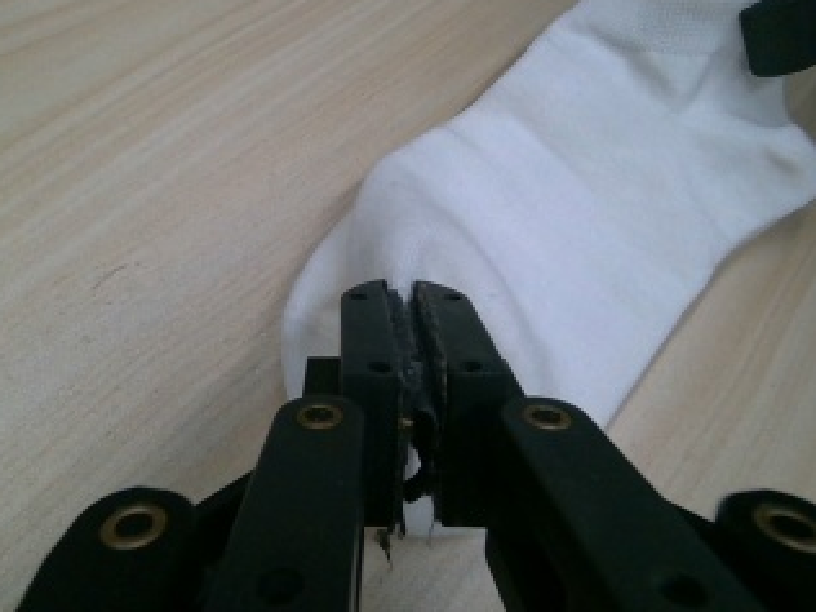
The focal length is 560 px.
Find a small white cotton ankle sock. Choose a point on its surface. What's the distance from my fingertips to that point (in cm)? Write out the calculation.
Where the fingertips would meet: pixel (401, 339), depth ≈ 11.4 cm
Small white cotton ankle sock: pixel (569, 205), depth ≈ 15.0 cm
Ahead = object depth − fingertip depth = 15.0 − 11.4 = 3.6 cm
Right of the fingertips ≈ 4.8 cm
Down from the fingertips ≈ -3.4 cm
Straight-line distance = √(ahead² + right² + down²) = √(3.6² + 4.8² + (-3.4)²) = 6.9 cm
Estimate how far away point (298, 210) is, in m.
0.146
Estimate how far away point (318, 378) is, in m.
0.083
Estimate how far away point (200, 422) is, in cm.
11.8
